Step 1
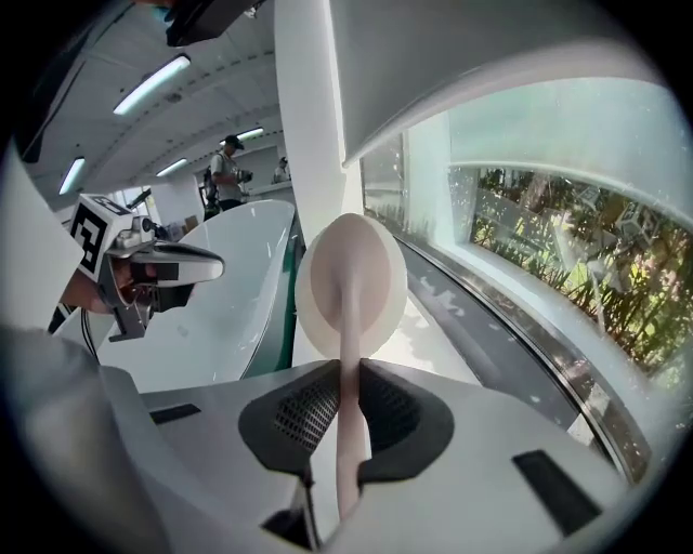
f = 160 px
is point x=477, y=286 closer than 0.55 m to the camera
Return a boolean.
true
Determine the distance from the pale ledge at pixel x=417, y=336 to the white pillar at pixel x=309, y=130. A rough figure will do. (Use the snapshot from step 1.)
0.57 m
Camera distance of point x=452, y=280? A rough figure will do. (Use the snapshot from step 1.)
0.31 m
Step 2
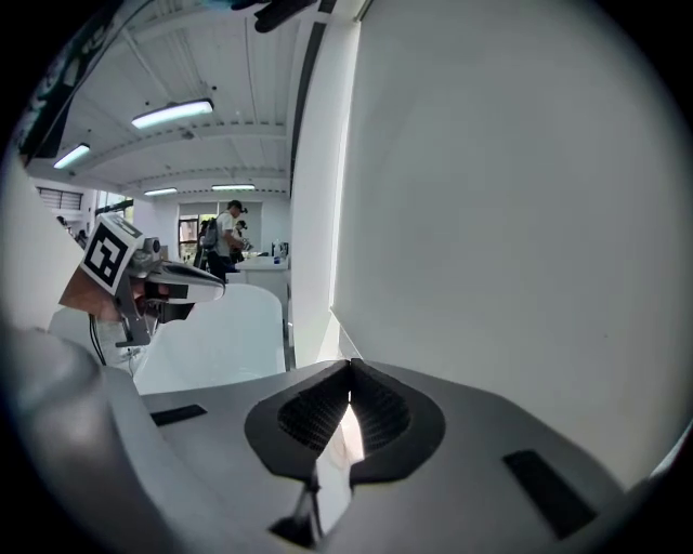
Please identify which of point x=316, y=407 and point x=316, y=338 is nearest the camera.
point x=316, y=407
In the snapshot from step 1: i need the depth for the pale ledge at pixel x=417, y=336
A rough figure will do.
0.27 m
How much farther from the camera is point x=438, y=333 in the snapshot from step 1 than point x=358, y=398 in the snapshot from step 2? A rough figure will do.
0.17 m
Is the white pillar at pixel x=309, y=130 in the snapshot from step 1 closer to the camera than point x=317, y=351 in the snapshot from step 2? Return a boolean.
true
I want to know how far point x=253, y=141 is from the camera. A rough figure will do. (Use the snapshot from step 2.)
2.79 m
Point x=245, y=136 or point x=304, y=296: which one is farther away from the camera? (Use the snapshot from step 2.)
point x=245, y=136
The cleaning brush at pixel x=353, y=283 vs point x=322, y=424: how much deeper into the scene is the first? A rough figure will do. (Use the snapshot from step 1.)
0.05 m
